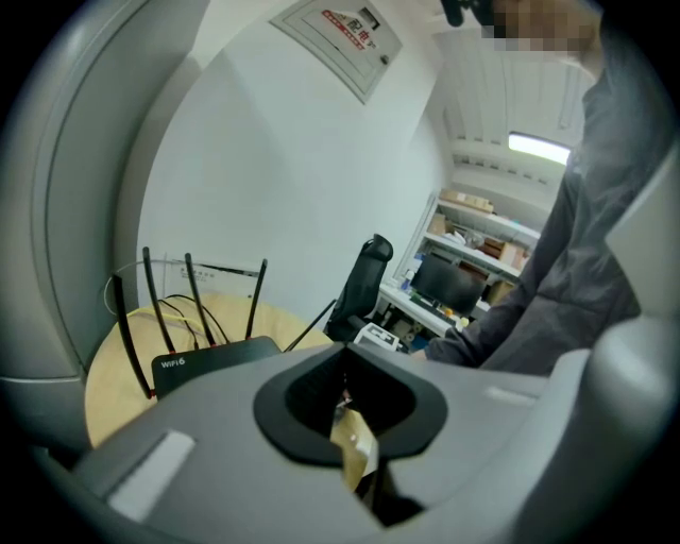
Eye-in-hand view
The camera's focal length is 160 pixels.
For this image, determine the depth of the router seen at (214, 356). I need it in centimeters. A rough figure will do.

22 cm

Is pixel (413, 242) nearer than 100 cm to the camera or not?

no

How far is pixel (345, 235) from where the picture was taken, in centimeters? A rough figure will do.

74 cm

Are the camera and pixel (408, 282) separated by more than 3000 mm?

no

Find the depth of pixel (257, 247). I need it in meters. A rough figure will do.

0.50 m

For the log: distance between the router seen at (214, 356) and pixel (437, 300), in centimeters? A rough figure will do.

153 cm

